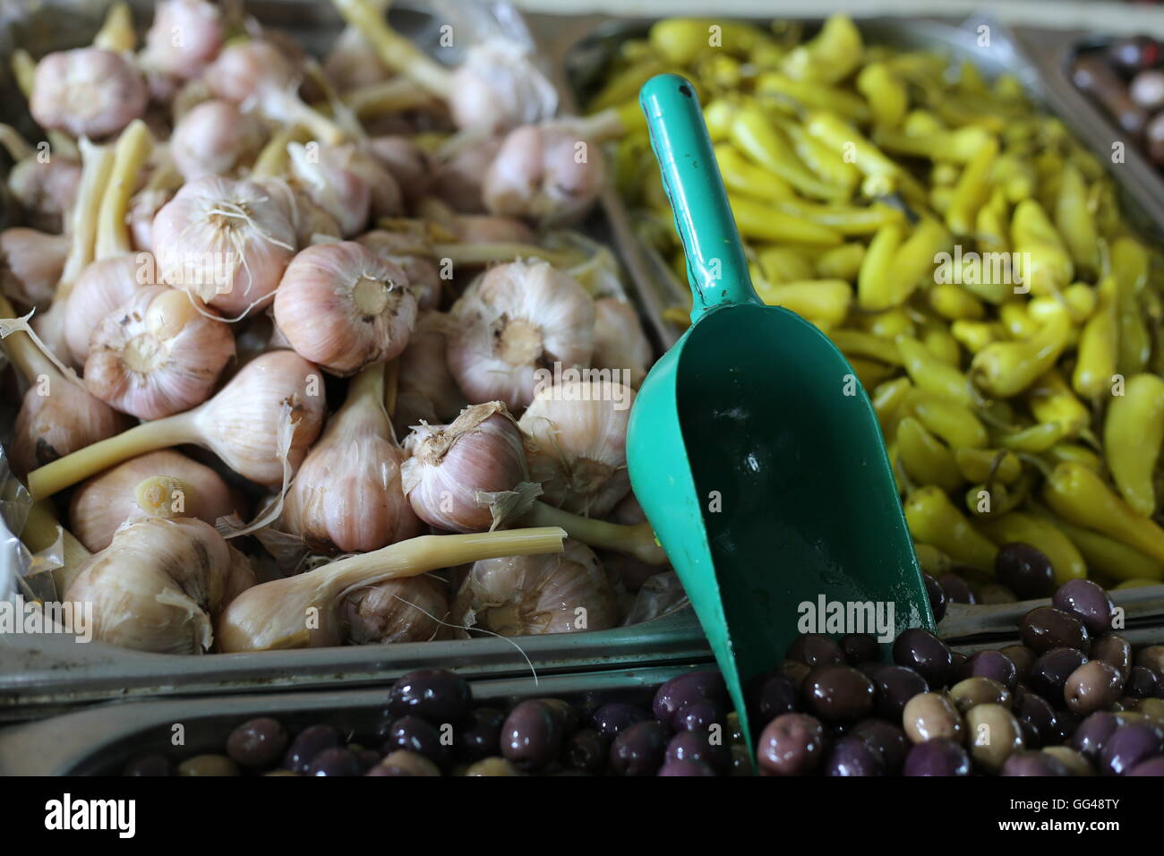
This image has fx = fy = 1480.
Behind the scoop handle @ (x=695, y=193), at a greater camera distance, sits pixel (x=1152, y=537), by 0.12 m.
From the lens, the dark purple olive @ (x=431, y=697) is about 0.48 m away.
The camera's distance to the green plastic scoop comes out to 0.55 m.
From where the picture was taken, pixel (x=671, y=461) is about 0.51 m away.
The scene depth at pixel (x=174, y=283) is 0.57 m.
